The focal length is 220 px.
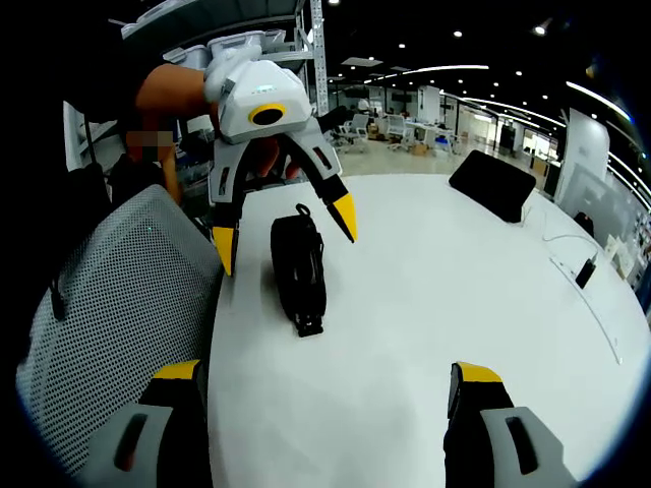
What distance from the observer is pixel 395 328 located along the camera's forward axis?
198mm

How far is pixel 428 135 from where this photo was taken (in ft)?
10.870

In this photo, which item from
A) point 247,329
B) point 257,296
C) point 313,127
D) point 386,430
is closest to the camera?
point 386,430

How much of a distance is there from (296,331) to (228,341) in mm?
73

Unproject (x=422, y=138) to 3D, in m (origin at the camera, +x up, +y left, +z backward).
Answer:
(2.290, -1.833, -3.399)

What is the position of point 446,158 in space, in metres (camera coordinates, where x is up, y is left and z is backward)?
(1.826, -2.174, -3.212)

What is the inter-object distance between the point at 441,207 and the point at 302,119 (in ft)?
1.156

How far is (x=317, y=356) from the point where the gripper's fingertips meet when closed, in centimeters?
6.4

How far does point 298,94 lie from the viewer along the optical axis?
0.412 ft

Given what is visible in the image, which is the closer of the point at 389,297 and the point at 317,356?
the point at 317,356

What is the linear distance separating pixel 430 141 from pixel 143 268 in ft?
14.651

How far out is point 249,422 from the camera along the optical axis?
130mm

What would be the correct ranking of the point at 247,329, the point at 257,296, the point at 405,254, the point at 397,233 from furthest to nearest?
1. the point at 397,233
2. the point at 405,254
3. the point at 257,296
4. the point at 247,329

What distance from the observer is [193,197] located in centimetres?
94.0

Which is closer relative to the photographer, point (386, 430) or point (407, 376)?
point (386, 430)

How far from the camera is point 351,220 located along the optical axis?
211 mm

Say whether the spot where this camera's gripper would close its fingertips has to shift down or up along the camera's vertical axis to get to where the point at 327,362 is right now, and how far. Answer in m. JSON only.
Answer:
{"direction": "down", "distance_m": 0.032}

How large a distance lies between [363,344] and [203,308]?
0.202 metres

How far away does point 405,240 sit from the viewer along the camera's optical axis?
31.0cm

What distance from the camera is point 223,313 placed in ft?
0.729

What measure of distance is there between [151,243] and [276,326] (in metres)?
0.184

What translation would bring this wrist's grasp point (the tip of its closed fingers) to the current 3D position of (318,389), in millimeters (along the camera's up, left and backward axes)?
(-49, 11, -30)

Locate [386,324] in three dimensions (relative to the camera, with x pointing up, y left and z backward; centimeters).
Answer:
(-6.7, -5.8, -20.3)

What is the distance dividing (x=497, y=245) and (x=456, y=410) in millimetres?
345

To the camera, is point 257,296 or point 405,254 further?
point 405,254

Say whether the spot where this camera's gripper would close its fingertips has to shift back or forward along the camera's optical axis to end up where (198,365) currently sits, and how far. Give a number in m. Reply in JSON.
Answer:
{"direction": "back", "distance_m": 0.035}

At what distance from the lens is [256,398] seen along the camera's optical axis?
14.9 centimetres
